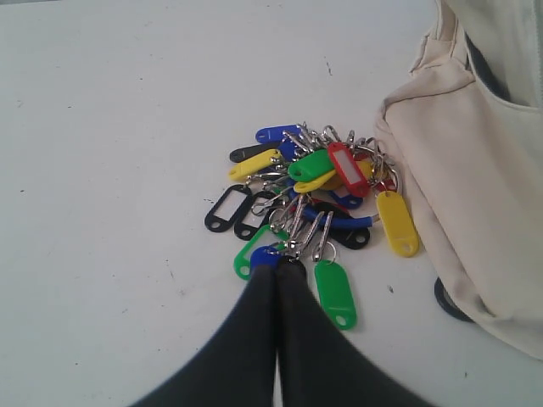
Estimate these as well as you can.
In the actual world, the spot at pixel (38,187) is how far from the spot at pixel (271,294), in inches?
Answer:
The distance is about 11.8in.
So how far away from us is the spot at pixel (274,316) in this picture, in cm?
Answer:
It's 8.9cm away.
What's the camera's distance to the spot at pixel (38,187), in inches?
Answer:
13.1in or so.
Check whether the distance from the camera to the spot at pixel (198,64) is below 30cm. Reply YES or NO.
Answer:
NO
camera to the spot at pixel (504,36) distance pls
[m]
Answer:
Somewhere near 0.199m.
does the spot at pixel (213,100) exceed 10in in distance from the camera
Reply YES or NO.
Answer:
YES
